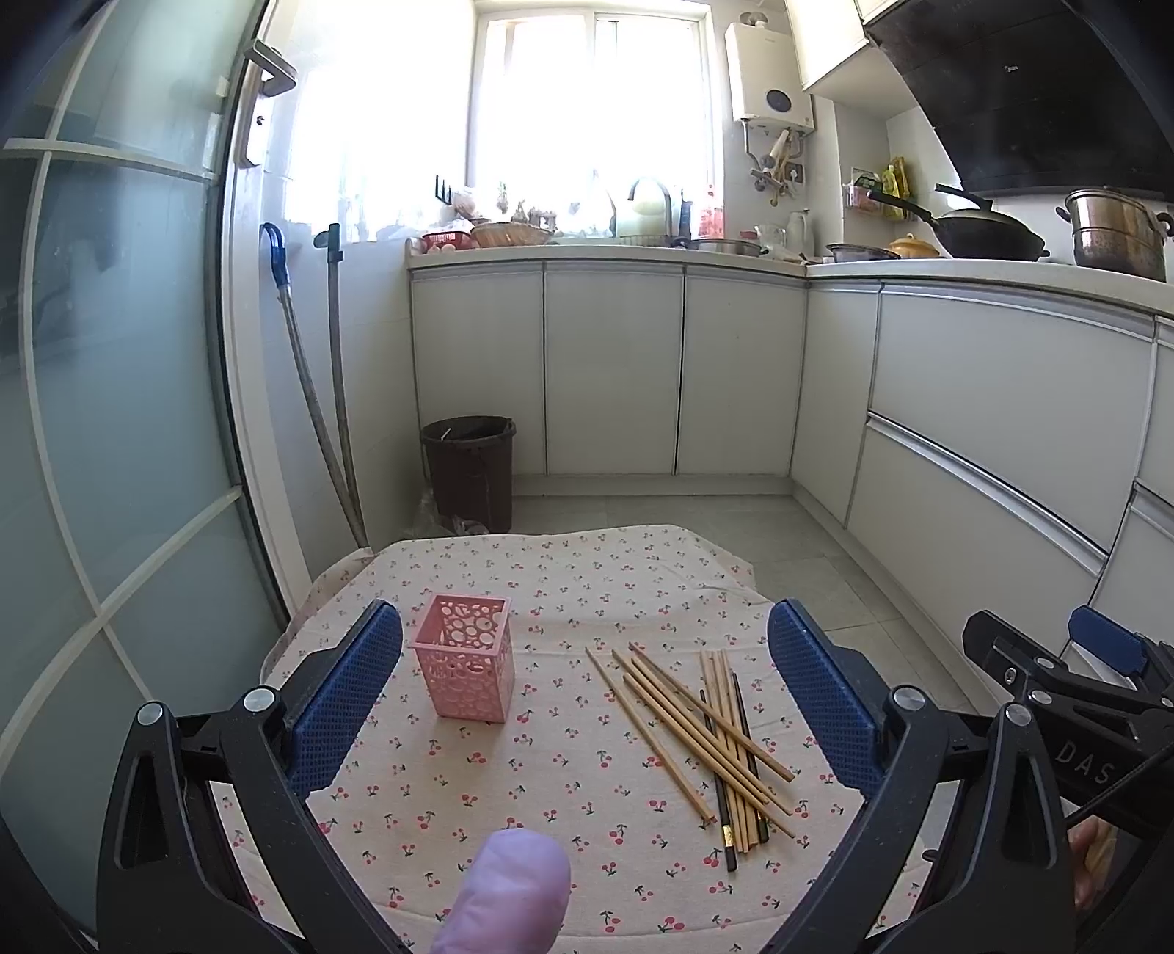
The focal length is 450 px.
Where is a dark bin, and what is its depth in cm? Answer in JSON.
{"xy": [470, 452], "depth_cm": 109.1}
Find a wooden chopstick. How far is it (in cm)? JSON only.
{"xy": [658, 750], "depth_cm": 34.2}
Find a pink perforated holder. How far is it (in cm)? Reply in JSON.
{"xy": [475, 680], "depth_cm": 35.1}
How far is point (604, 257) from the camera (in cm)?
117.5
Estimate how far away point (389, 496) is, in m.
1.123
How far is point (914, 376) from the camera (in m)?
0.767
